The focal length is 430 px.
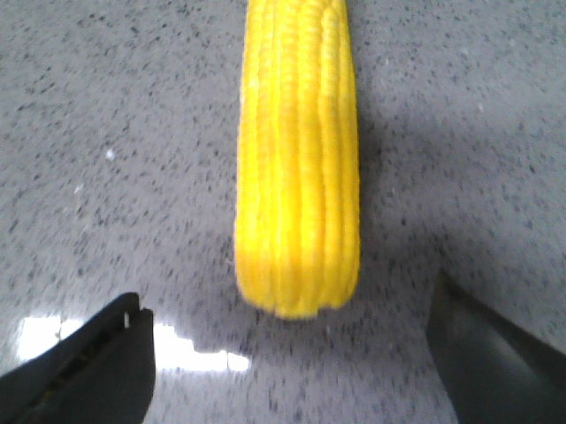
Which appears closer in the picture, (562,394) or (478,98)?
(562,394)

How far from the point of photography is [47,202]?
203 mm

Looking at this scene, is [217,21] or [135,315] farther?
[217,21]

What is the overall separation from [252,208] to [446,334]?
8.4cm

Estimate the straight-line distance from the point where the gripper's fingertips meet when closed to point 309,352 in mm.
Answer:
88

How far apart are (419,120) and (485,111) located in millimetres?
32

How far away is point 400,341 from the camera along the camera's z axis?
0.650 feet

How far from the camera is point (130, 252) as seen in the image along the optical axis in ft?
0.659

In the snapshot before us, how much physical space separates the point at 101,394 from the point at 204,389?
0.113 meters

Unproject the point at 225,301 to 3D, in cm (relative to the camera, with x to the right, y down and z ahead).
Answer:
(-2.5, 4.6, 19.9)

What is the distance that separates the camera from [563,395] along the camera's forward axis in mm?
66

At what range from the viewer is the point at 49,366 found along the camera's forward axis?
0.079 meters

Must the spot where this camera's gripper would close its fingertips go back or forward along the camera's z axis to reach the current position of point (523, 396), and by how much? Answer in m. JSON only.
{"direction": "back", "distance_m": 0.042}

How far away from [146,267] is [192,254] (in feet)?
0.070

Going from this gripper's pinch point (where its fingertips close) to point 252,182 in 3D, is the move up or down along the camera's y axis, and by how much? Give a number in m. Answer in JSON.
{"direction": "up", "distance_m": 0.039}

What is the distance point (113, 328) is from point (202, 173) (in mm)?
119

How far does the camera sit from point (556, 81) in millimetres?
217

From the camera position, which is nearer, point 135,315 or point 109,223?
point 135,315

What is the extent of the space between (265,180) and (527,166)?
133 mm

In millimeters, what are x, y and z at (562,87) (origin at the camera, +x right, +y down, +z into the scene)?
(139, -56, 216)

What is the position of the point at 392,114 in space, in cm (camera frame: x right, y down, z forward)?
(5.5, -4.3, 21.3)

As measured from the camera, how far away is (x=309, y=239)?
0.159 metres

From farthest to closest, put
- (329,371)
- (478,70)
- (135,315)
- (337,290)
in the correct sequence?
(478,70) > (329,371) > (337,290) > (135,315)

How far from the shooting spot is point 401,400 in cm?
19.5

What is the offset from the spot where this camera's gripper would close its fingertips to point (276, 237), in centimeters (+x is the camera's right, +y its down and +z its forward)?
(-0.4, -1.9, 4.3)

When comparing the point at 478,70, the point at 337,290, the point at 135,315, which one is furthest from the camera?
the point at 478,70

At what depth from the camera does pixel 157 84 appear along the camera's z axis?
0.212 metres
